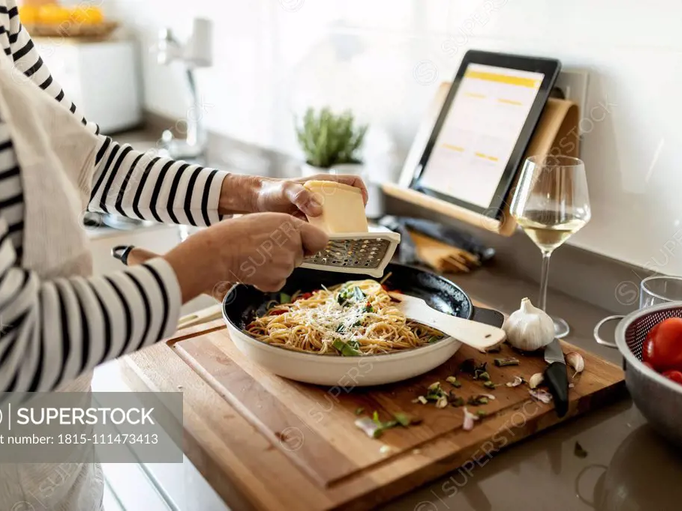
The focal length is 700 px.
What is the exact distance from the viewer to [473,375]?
0.95m

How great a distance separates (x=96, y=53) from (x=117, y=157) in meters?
1.67

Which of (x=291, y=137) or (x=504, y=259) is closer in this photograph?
(x=504, y=259)

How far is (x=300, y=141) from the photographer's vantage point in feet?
5.48

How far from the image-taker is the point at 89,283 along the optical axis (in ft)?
2.15

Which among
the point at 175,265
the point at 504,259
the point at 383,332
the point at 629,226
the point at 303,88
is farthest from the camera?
the point at 303,88

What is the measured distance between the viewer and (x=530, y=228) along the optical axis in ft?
3.54

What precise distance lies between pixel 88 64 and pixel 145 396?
1.83 metres

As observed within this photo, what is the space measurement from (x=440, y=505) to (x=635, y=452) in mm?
268

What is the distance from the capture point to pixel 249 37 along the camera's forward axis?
6.62 ft

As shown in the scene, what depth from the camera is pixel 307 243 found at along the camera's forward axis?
2.71ft

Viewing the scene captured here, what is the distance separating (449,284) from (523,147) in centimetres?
30

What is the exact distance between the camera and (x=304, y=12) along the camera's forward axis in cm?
178

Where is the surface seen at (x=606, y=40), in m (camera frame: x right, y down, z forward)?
(0.44, -0.36, 1.14)

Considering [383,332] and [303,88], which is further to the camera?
[303,88]

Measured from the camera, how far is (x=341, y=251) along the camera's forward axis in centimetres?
93

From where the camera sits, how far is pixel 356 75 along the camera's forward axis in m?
1.68

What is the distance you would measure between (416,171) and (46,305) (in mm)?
935

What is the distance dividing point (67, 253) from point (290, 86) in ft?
4.28

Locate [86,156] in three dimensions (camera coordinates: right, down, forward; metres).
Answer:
(-0.29, -0.11, 0.79)

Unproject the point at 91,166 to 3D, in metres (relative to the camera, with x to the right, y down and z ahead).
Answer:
(-0.29, -0.10, 0.81)

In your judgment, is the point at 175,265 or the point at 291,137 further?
the point at 291,137

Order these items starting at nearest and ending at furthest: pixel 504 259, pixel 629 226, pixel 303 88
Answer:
1. pixel 629 226
2. pixel 504 259
3. pixel 303 88
